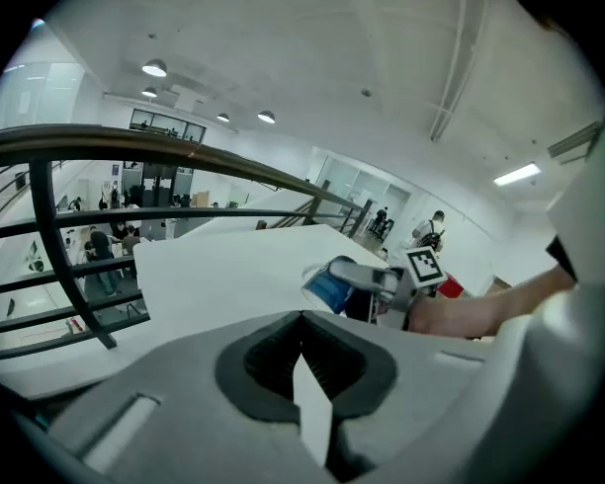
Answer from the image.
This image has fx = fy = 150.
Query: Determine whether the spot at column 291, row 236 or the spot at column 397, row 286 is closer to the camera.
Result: The spot at column 397, row 286.
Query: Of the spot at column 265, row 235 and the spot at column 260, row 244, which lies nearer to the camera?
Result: The spot at column 260, row 244.
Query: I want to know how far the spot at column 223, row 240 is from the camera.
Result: 44.6 cm.
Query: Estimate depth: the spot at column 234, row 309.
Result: 26.9 cm.
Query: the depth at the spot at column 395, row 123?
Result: 284.0 cm.
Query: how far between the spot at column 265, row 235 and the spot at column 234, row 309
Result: 37.7 cm.
